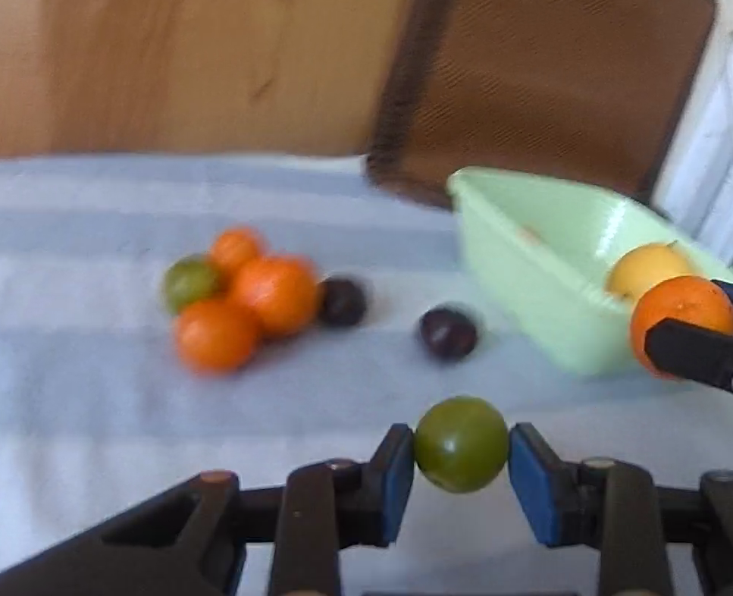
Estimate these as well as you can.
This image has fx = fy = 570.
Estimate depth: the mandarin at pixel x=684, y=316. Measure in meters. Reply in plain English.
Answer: Its depth is about 0.169 m.
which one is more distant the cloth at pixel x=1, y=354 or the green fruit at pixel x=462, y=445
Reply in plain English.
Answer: The cloth is the farther one.
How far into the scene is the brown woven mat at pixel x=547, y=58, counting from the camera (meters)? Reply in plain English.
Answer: Roughly 0.477 m from the viewpoint.
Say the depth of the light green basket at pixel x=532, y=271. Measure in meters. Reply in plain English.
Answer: It's 0.274 m away.
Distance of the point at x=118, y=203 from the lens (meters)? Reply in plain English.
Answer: I'd say 0.333 m.
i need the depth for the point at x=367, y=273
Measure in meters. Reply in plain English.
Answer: I'd estimate 0.319 m.
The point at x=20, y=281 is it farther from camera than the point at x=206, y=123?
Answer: nope
